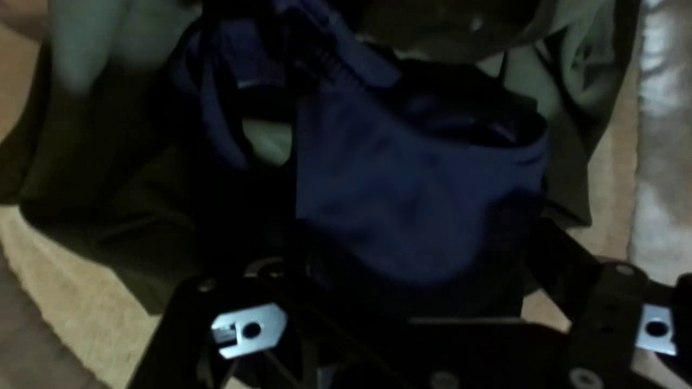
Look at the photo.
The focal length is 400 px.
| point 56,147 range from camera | 17.0 cm |
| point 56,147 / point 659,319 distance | 22.7 cm |
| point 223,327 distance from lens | 10.5 cm |
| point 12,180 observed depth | 17.1 cm |
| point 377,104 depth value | 19.2 cm |
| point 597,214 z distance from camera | 25.3 cm |
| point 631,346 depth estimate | 8.1 cm |
